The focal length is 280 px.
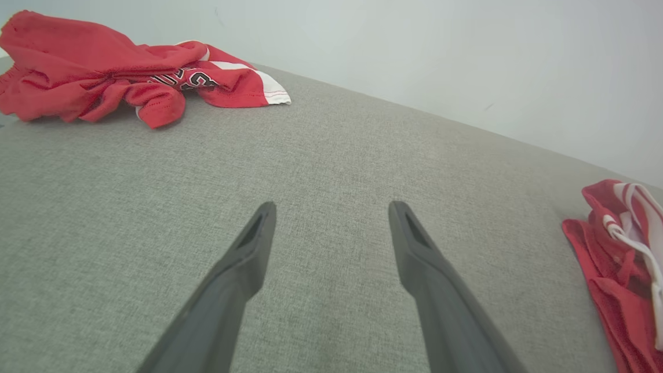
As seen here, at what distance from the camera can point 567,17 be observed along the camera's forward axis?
1.602 ft

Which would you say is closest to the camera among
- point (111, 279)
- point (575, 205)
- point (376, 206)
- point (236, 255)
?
point (236, 255)

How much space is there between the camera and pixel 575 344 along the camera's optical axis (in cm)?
17.3

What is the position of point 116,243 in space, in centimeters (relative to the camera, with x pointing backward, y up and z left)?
(-16.2, -3.4, 13.0)

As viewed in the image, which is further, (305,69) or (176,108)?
(305,69)

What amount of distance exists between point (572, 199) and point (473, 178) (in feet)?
0.432

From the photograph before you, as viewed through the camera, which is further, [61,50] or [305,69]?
[305,69]

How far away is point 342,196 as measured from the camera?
0.224 metres

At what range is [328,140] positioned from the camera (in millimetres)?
282

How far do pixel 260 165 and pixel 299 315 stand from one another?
0.126m

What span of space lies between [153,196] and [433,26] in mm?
551

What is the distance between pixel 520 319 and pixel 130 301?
0.775ft

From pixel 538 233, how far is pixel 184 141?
1.049 ft

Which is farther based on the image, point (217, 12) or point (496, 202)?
point (217, 12)

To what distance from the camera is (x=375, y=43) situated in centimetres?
56.0

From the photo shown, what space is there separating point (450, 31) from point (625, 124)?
1.378 feet

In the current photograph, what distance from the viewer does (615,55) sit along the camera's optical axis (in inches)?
19.83

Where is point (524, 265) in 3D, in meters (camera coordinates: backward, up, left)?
(-0.211, -0.061, -0.149)

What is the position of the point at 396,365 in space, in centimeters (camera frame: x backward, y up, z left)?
(-14.6, -9.8, -3.5)

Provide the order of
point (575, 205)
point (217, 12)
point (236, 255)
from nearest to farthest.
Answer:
point (236, 255)
point (575, 205)
point (217, 12)

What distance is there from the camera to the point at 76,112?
9.08 inches

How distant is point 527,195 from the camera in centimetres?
28.9

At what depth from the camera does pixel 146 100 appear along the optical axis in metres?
0.238
